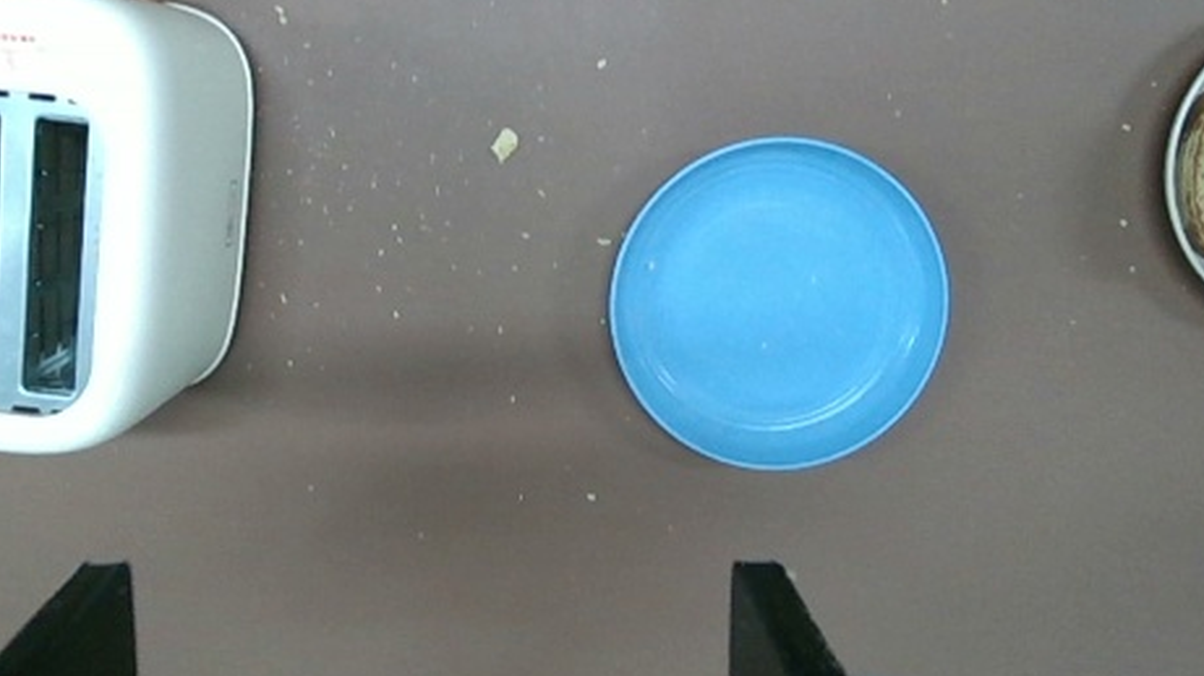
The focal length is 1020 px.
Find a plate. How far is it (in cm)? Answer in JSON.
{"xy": [779, 306], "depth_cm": 61.1}
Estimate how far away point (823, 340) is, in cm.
61.1
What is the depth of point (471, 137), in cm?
61.2
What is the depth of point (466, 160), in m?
0.614
